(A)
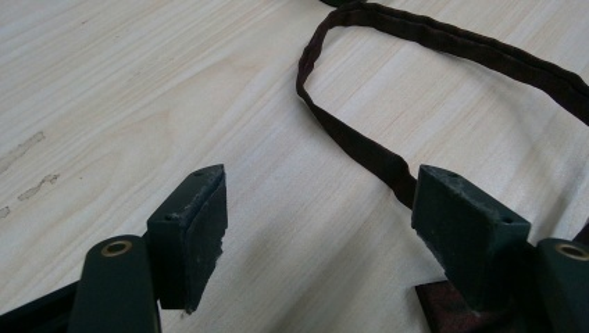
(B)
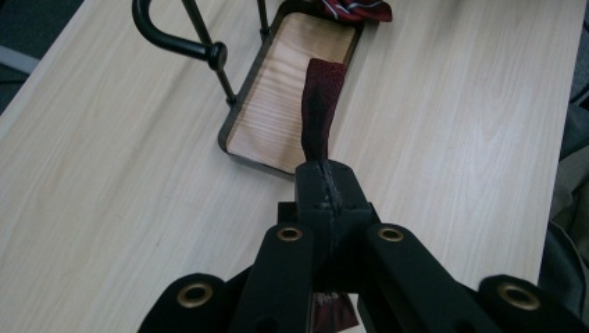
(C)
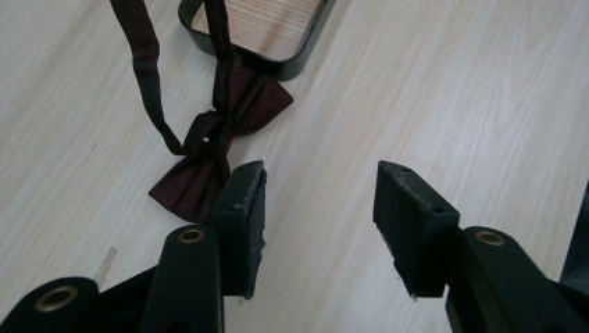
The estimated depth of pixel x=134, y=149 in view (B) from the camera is 33.4 centimeters.
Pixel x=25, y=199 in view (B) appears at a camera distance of 32.6 centimeters.
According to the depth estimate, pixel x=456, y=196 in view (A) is 7.8 centimeters from the camera.
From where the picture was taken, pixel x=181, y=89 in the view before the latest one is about 35.3 centimeters away.
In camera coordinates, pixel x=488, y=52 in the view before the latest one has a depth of 34.0 centimeters.
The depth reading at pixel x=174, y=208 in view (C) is 20.7 centimeters.
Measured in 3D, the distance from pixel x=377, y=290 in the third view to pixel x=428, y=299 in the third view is 3.5 centimeters.
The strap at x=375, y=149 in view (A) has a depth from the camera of 13.7 centimeters.
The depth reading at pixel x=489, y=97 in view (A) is 15.5 centimeters.
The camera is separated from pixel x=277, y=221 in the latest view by 21.6 centimeters.
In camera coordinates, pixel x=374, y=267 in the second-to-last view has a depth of 6.9 centimeters.
